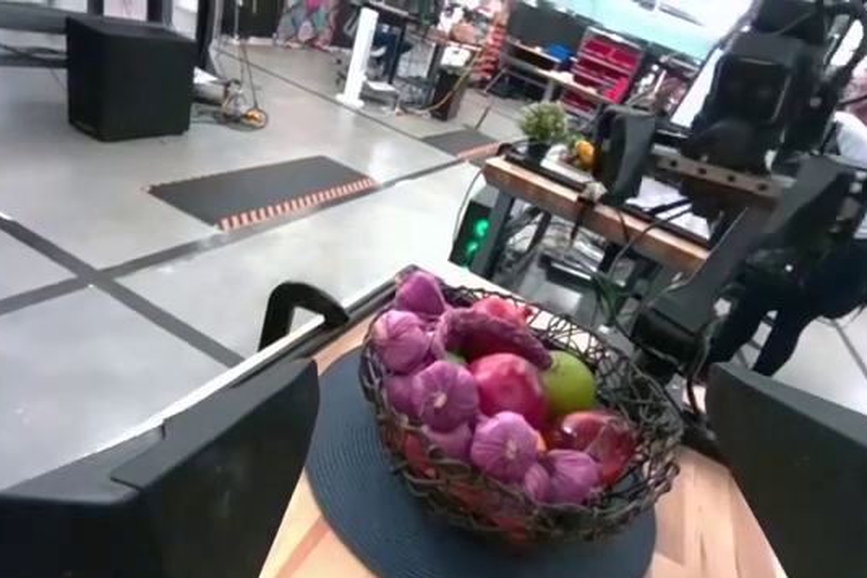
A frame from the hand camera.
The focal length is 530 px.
displacement to the basket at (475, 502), fingertip origin, gripper axes
Answer in a sentence.
Answer:
The end effector reaches the basket with its fingertips after moving 0.012 m to the left, 0.226 m down and 0.222 m forward.
you're the gripper. is the green fruit at (568, 381) less than 0.2 m from your fingertips? Reply YES or NO.
Answer:
NO
